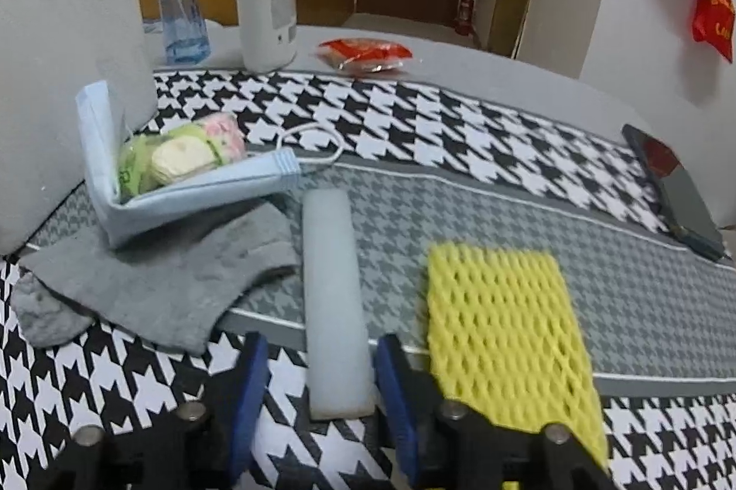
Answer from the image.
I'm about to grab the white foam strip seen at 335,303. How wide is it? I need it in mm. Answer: 23mm
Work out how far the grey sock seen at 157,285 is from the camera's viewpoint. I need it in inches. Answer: 5.5in
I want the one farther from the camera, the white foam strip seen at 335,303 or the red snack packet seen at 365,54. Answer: The red snack packet
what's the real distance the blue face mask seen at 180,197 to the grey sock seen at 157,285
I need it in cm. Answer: 3.9cm
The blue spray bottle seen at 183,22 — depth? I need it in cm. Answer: 29.6cm
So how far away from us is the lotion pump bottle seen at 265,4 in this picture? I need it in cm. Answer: 24.3cm
